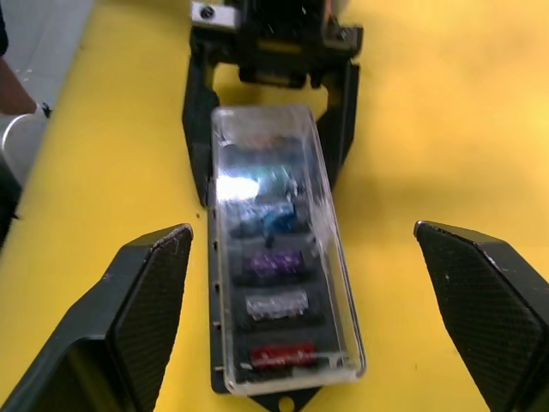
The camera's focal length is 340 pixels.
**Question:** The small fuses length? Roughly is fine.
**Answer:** 2 centimeters.

